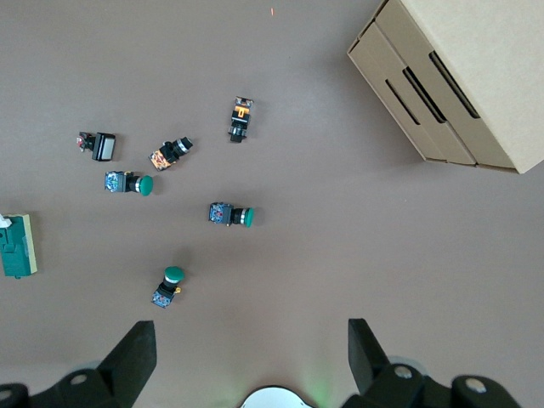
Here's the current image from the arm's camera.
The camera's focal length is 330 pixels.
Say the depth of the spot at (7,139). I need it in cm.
Roughly 61.7 cm.
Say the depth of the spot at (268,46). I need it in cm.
Roughly 57.3 cm.
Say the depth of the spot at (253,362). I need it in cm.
Roughly 69.5 cm.
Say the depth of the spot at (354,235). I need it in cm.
Roughly 63.5 cm.
